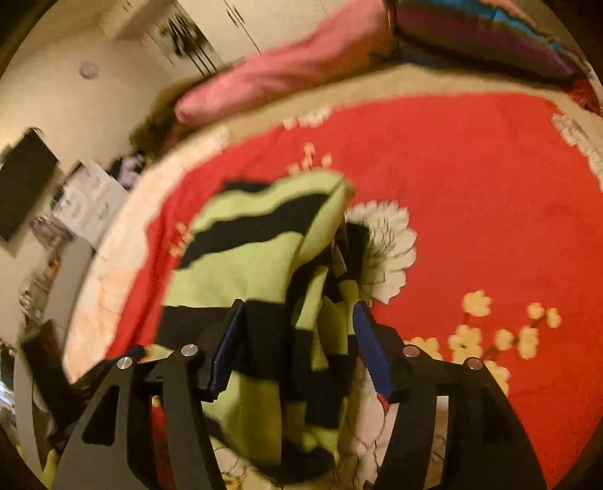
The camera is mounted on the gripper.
The distance from the camera to the spot at column 450, row 347 is 5.0in.
From the look of it, the spot at column 198, row 313 is 6.9in from the camera.
A string stretched from the spot at column 341, row 206 to the spot at column 198, row 313 would measure 5.6in.
